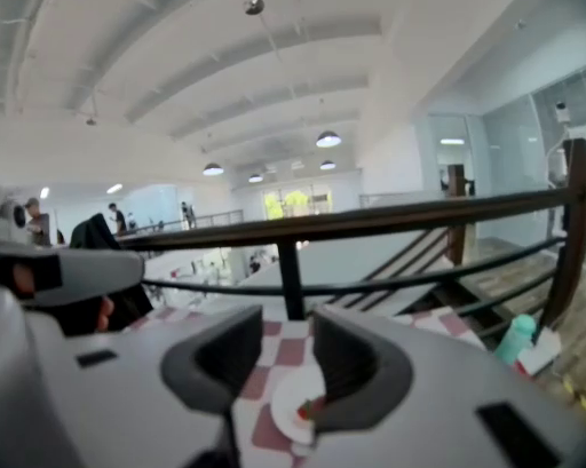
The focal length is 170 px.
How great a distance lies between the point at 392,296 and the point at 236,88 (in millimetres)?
4484

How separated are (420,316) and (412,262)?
5.414 feet

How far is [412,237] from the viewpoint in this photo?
5.556 ft

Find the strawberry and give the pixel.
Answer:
[307,409]

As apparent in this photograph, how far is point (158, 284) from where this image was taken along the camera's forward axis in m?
0.653

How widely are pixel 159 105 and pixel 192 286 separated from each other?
14.188 feet

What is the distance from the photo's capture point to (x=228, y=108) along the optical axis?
11.306 feet

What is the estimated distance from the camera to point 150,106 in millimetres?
2462

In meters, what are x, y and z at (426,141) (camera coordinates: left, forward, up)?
(-2.213, 2.221, 1.489)

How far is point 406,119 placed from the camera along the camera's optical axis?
222.4cm

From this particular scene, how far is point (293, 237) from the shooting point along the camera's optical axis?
465 millimetres

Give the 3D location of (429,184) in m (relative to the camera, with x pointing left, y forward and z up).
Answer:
(-2.254, 2.360, 0.779)

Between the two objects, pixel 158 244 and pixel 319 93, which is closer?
pixel 158 244

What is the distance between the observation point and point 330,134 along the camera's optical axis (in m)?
3.302

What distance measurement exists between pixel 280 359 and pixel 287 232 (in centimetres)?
30.7

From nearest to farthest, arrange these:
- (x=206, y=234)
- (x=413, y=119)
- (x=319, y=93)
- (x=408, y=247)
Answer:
1. (x=206, y=234)
2. (x=408, y=247)
3. (x=413, y=119)
4. (x=319, y=93)

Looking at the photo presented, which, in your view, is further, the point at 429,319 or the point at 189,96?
the point at 189,96

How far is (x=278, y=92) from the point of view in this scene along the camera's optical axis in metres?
3.189
